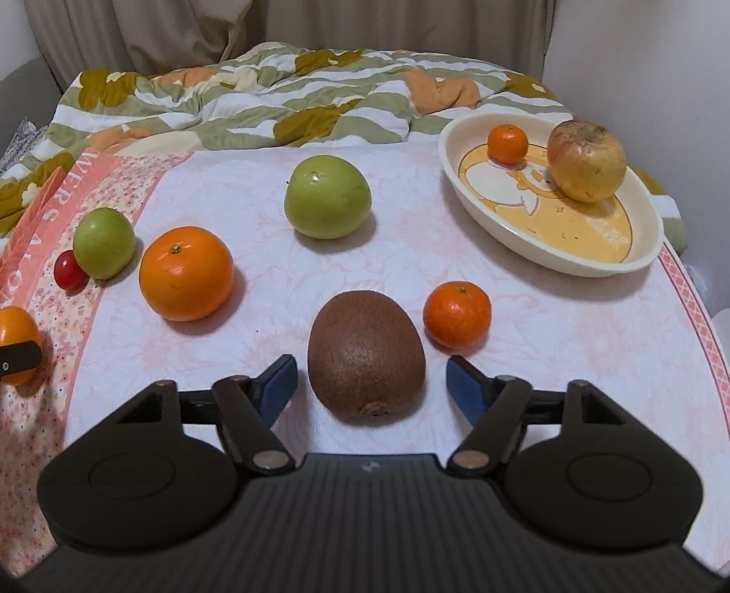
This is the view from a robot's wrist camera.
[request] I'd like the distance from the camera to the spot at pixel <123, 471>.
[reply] About 1.7 inches
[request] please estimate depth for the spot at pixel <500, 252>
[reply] About 8.7 inches
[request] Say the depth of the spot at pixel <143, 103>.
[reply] About 27.8 inches
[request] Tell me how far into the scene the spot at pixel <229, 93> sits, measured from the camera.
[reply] About 29.2 inches
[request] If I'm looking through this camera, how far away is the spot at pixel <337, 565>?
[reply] About 1.3 inches
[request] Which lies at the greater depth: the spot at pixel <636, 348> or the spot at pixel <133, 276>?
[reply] The spot at pixel <133, 276>
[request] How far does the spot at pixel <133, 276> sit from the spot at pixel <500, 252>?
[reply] About 10.4 inches
